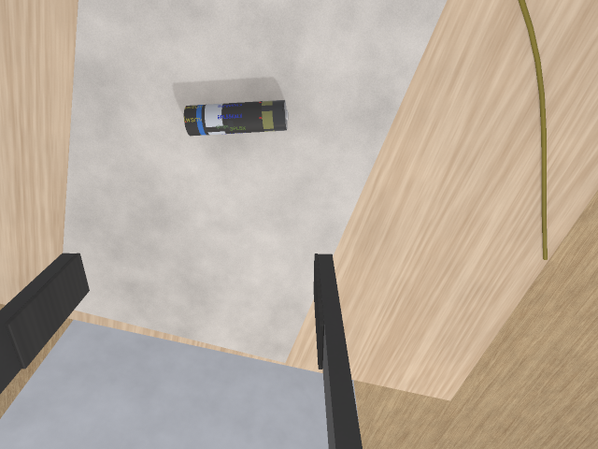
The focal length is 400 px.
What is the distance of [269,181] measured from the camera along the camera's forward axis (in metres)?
0.32

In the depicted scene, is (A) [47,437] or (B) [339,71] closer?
(B) [339,71]

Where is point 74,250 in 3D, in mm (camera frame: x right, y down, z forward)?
(-197, 23, 355)

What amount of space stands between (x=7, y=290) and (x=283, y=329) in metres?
0.26

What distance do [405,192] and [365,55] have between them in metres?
0.11

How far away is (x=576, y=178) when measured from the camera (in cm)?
31.6

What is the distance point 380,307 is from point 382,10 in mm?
247

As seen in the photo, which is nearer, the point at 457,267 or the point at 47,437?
the point at 457,267

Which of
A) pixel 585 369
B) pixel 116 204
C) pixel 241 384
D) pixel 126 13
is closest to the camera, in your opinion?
pixel 126 13

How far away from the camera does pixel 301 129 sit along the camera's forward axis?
11.83 inches

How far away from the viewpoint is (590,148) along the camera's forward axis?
0.999ft

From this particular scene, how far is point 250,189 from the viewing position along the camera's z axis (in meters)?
0.32

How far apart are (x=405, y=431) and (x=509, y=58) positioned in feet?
6.39

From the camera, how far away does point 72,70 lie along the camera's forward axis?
284 millimetres

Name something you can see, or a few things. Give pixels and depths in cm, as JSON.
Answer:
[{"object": "battery", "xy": [235, 118], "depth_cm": 27.7}]

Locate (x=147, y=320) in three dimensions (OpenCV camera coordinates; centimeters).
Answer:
(-14.7, 9.3, 39.2)

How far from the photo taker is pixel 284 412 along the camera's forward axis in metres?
0.69

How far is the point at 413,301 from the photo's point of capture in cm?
37.7
